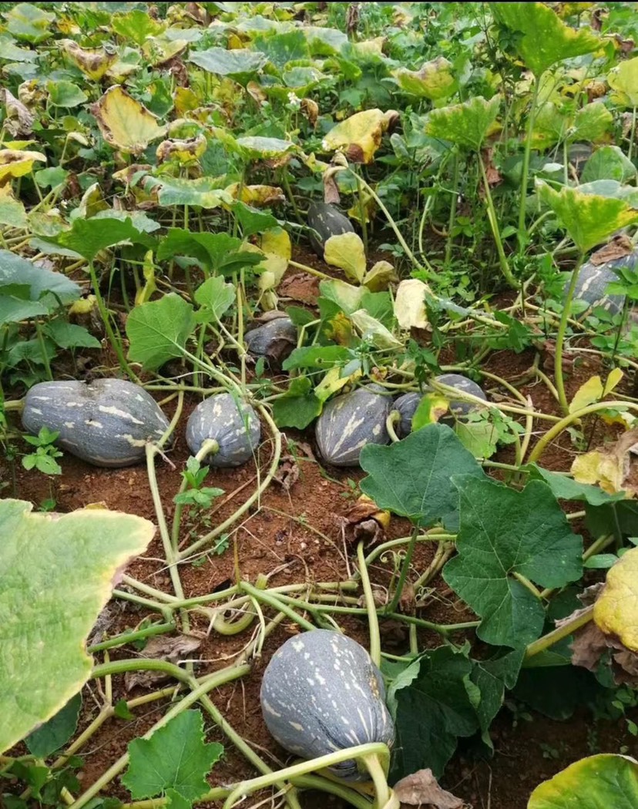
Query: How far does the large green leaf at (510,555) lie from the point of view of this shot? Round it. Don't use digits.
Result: five feet
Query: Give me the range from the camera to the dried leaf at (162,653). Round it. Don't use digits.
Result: five feet
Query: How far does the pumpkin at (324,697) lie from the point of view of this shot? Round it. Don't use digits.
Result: five feet
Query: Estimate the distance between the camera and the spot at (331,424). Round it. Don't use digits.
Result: seven feet
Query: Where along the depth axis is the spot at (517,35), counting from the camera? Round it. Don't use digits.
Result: seven feet
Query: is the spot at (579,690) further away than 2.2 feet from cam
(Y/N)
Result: Y
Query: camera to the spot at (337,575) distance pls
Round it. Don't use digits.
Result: six feet
